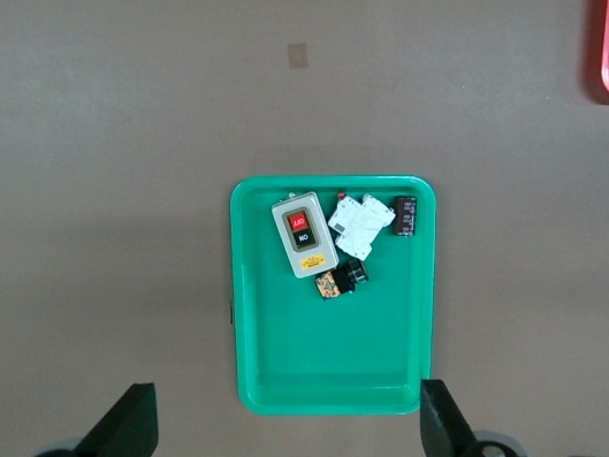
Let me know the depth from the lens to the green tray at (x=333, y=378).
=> 640 mm.
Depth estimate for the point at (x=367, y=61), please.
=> 555 mm.
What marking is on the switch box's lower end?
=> A yellow label with dark print
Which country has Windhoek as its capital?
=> Namibia
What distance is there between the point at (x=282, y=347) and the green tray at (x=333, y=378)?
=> 86 mm.
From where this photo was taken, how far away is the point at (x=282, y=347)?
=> 634 mm.
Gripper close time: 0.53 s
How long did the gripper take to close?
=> The gripper took 0.53 s to close.
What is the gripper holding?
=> The gripper isn't holding anything.
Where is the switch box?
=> The switch box is in the green tray, next to a white plastic part.
